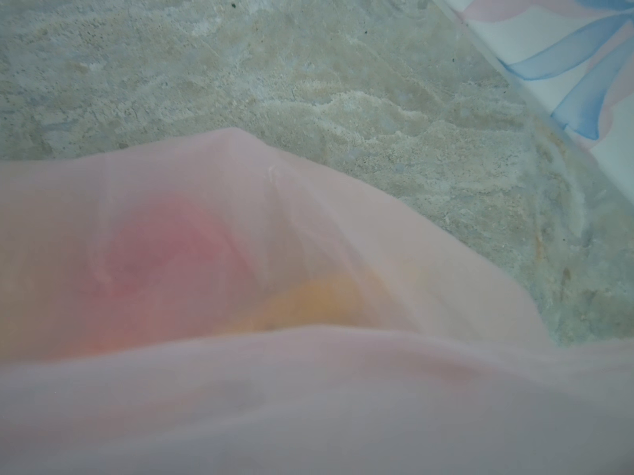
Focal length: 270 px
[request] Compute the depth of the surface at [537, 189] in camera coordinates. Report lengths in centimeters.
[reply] About 25.6 centimeters.
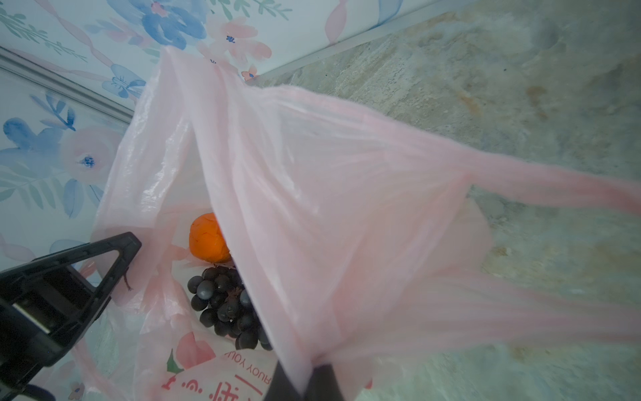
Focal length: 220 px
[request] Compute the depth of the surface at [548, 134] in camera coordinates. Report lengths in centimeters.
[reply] About 17.2 centimeters.
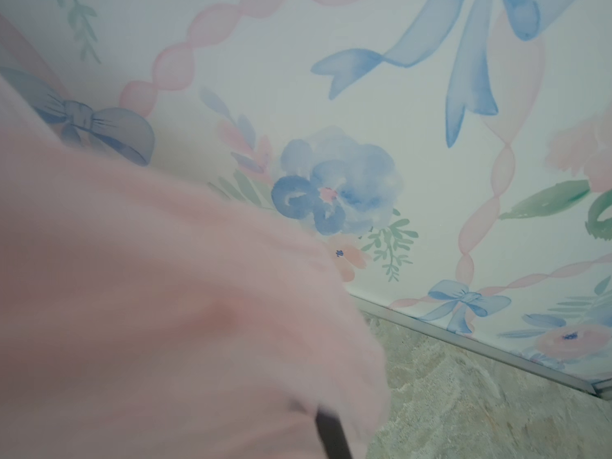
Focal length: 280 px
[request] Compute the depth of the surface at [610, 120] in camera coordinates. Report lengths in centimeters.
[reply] About 25.1 centimeters.
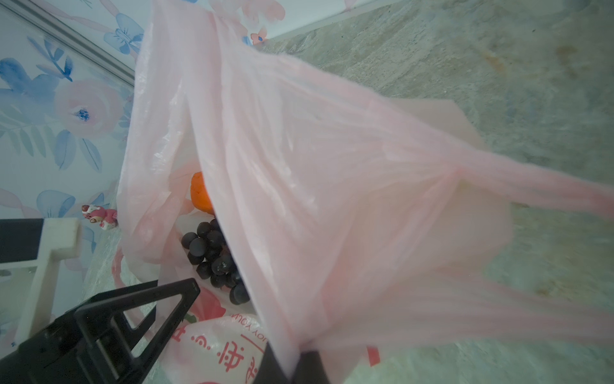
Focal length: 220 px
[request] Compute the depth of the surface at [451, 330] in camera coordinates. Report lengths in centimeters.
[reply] About 16.5 centimeters.
